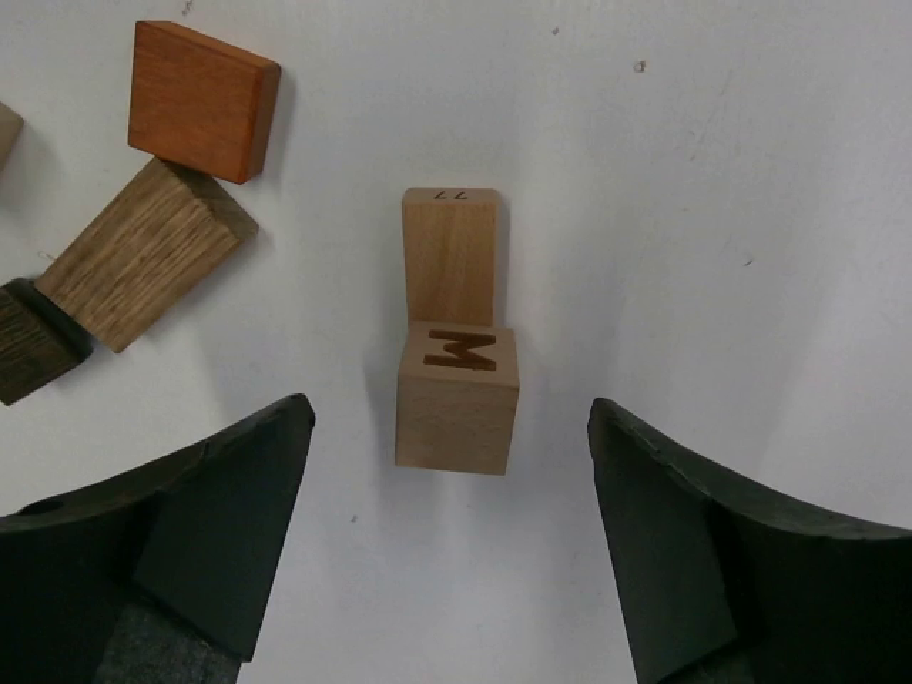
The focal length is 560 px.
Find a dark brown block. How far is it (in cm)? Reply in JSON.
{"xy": [43, 345], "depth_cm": 16.5}
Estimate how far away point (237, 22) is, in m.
0.14
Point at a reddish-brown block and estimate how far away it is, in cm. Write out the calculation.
Pixel: (204, 93)
Edges: (177, 162), (218, 40)
Size in pixels = √((218 - 177)² + (162 - 40)²) = 129 px
Physical size ≈ 3.1 cm
Depth = focal length × physical size / size in pixels = 560 × 3.1 / 129 = 13.5 cm
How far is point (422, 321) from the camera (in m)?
0.16
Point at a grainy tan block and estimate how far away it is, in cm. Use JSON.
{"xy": [458, 398], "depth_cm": 13.6}
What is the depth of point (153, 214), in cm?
14.7
